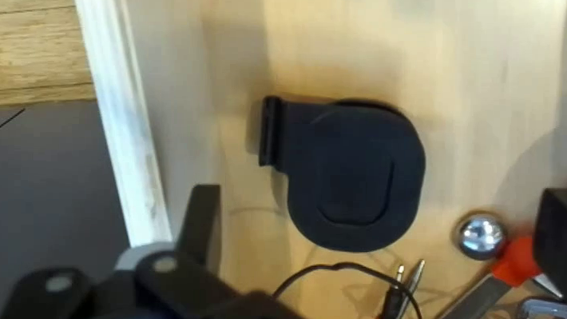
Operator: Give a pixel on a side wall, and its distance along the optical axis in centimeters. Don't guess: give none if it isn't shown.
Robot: (176, 16), 19.0 cm
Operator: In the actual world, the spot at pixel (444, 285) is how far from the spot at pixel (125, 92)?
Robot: Approx. 18.2 cm
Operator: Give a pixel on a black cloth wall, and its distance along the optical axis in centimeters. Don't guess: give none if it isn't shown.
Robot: none
